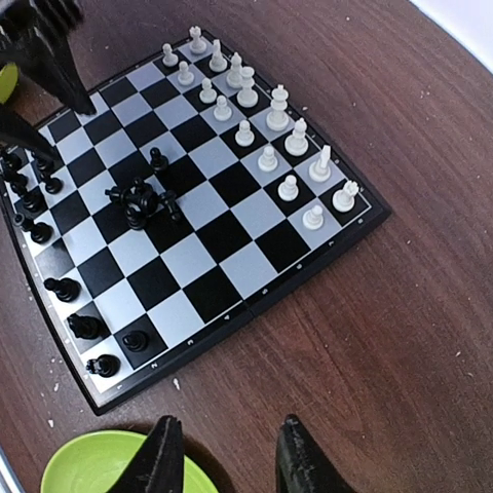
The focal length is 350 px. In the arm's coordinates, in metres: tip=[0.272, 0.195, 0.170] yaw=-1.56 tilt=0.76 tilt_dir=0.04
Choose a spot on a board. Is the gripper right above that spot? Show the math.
Board: pixel (184, 282)
Spot straight below the gripper: (236, 390)
Gap right in the picture ≈ -0.036 m
Gap up in the picture ≈ 0.079 m
Picture right, in the arm's axes = (cos(yaw), sin(yaw)) = (cos(-1.56), sin(-1.56)) = (0.011, -1.000)
Picture up, in the arm's axes = (-sin(yaw), cos(yaw)) = (1.000, 0.011)
Move = gap right · picture right + gap up · picture up = -0.036 · (0.011, -1.000) + 0.079 · (1.000, 0.011) = (0.079, 0.037) m
New position = tip + move = (0.272, 0.195) + (0.079, 0.037) = (0.351, 0.232) m
Length of the move = √(0.079² + 0.037²) = 0.087 m
Lined up (within 0.02 m)? 0.087 ≥ 0.02, so no
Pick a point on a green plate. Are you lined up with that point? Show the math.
Green plate: pixel (88, 464)
Spot straight below the gripper: (236, 390)
Gap right in the picture ≈ -0.116 m
Gap up in the picture ≈ -0.066 m
Picture right, in the arm's axes = (cos(yaw), sin(yaw)) = (cos(-1.56), sin(-1.56)) = (0.011, -1.000)
Picture up, in the arm's axes = (-sin(yaw), cos(yaw)) = (1.000, 0.011)
Move = gap right · picture right + gap up · picture up = -0.116 · (0.011, -1.000) + (-0.066) · (1.000, 0.011) = (-0.067, 0.115) m
New position = tip + move = (0.272, 0.195) + (-0.067, 0.115) = (0.205, 0.310) m
Length of the move = √((-0.067)² + 0.115²) = 0.133 m
Lined up (within 0.02 m)? 0.133 ≥ 0.02, so no
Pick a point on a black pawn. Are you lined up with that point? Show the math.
Black pawn: pixel (66, 288)
Spot straight below the gripper: (236, 390)
Gap right in the picture ≈ -0.128 m
Gap up in the picture ≈ 0.074 m
Picture right, in the arm's axes = (cos(yaw), sin(yaw)) = (cos(-1.56), sin(-1.56)) = (0.011, -1.000)
Picture up, in the arm's axes = (-sin(yaw), cos(yaw)) = (1.000, 0.011)
Move = gap right · picture right + gap up · picture up = -0.128 · (0.011, -1.000) + 0.074 · (1.000, 0.011) = (0.073, 0.129) m
New position = tip + move = (0.272, 0.195) + (0.073, 0.129) = (0.345, 0.324) m
Length of the move = √(0.073² + 0.129²) = 0.148 m
Lined up (within 0.02 m)? 0.148 ≥ 0.02, so no
